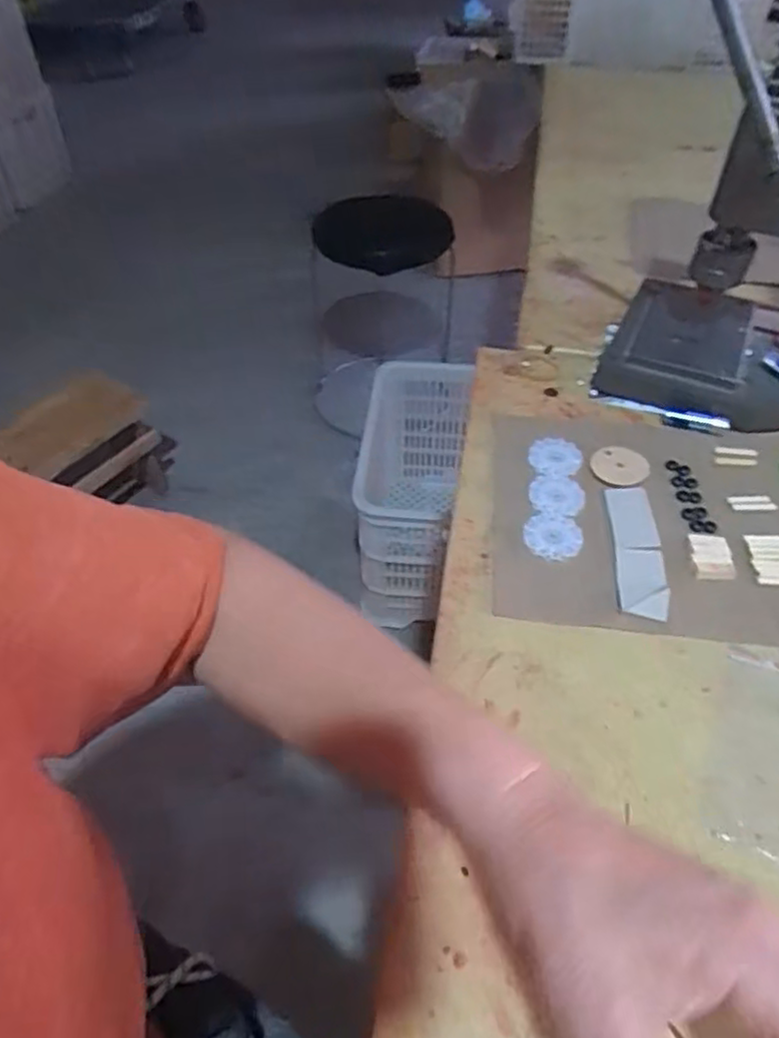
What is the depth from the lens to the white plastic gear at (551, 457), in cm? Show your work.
Edges: (527, 457), (582, 457)
True span across the line of sight ~ 4.3 cm
Span in the image = 582 - 527 = 55 px
Focal length ~ 690 px
Distance from the camera = focal length * true span / span in the image = 690 * 4.3 / 55 = 53.9 cm
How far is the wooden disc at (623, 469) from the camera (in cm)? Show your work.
Edges: (589, 467), (650, 467)
True span across the line of sight ~ 4.6 cm
Span in the image = 650 - 589 = 61 px
Distance from the camera = focal length * true span / span in the image = 690 * 4.6 / 61 = 52.0 cm
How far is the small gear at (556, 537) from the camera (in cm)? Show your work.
Edges: (522, 537), (583, 537)
True span across the line of sight ~ 4.2 cm
Span in the image = 583 - 522 = 61 px
Distance from the camera = focal length * true span / span in the image = 690 * 4.2 / 61 = 47.5 cm
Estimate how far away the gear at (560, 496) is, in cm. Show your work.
Edges: (528, 491), (585, 500)
True span across the line of sight ~ 4.2 cm
Span in the image = sqrt((585 - 528)**2 + (500 - 491)**2) = 58 px
Distance from the camera = focal length * true span / span in the image = 690 * 4.2 / 58 = 50.0 cm
